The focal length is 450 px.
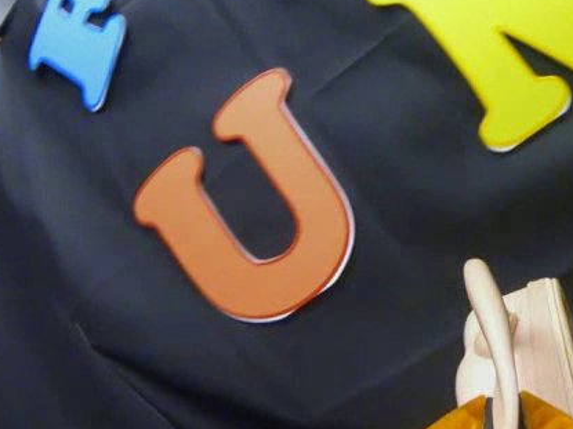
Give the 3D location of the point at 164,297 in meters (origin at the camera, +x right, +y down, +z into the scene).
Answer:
(-0.192, 0.131, 0.632)

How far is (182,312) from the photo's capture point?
62.4 cm

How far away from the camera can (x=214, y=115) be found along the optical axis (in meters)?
0.559

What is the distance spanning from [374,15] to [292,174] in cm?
22.5

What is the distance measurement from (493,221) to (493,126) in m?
0.117

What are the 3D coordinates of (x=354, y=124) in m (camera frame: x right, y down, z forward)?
(0.072, -0.112, 0.477)

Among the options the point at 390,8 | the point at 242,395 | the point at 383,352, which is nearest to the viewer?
the point at 390,8

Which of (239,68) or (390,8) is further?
(239,68)

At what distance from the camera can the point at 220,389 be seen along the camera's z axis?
2.035 ft

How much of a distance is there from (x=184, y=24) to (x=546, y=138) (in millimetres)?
516

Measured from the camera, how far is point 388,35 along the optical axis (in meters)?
0.440

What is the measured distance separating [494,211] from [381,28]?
266mm

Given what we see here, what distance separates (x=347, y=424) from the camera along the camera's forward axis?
565mm

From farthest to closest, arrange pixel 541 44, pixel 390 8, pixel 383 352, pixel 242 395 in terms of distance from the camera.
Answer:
pixel 242 395 > pixel 383 352 > pixel 390 8 > pixel 541 44

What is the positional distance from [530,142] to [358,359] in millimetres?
366

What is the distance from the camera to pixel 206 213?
58.4cm

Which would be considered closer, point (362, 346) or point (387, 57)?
point (387, 57)

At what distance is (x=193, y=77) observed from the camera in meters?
0.570

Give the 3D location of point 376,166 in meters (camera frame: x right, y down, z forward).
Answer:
(0.098, -0.060, 0.474)

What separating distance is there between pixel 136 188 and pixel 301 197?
11.02 inches

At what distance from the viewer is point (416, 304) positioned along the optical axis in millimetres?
485

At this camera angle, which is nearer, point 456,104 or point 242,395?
point 456,104

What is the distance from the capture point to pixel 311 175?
20.10 inches
